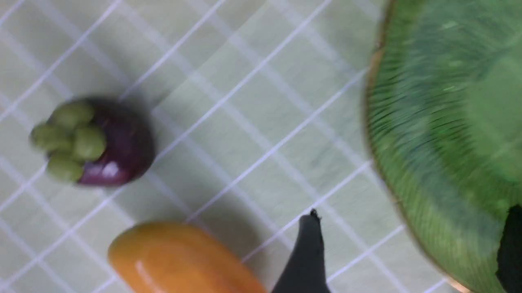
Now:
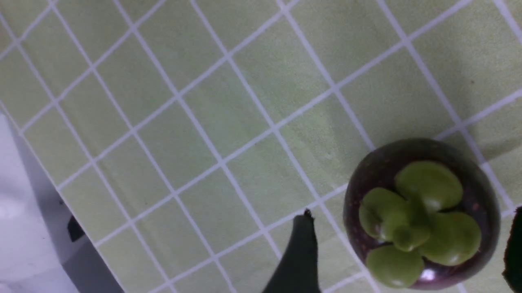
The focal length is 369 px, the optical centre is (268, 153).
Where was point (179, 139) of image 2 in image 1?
out of view
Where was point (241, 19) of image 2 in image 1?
out of view
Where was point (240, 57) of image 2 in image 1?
out of view
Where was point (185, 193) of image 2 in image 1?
out of view
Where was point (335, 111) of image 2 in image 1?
[55, 87]
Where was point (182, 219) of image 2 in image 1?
out of view
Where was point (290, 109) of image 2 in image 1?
[23, 90]
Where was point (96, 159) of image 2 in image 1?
out of view
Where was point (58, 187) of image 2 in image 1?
out of view
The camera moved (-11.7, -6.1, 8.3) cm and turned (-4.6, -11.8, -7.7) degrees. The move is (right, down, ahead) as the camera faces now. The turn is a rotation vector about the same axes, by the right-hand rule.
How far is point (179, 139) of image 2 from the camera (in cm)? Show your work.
Same point in image 1: out of view, so can't triangulate
Depth ≈ 21.8 cm
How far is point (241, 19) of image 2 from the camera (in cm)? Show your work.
Same point in image 1: out of view, so can't triangulate
Depth ≈ 20.1 cm
